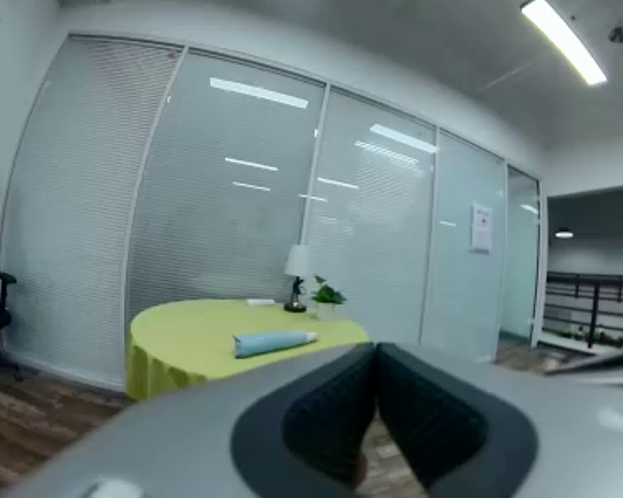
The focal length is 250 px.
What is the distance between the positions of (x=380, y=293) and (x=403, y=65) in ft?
6.94

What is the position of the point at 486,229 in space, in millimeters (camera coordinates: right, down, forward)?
(1795, -176, 2172)

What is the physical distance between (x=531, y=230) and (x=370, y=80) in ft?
9.15

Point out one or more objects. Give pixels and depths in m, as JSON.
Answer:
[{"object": "umbrella", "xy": [274, 339], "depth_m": 0.832}]

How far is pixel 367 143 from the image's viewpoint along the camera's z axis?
1.81m

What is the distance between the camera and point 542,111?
2327mm

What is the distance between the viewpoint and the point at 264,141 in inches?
64.38

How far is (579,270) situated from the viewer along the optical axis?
2.32 m

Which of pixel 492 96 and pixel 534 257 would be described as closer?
pixel 492 96

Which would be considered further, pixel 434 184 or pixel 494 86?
pixel 494 86

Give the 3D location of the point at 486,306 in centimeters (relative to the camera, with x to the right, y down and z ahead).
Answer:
(179.4, 66.4, 220.1)

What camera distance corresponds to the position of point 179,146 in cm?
150.5

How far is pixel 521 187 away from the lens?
94.63 inches

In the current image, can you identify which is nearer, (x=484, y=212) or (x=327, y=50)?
(x=327, y=50)

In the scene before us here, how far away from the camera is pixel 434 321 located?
202.0cm

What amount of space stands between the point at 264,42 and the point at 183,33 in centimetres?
61.9

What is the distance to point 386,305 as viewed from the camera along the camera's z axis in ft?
6.23

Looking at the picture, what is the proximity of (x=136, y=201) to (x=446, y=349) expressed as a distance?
2.72m
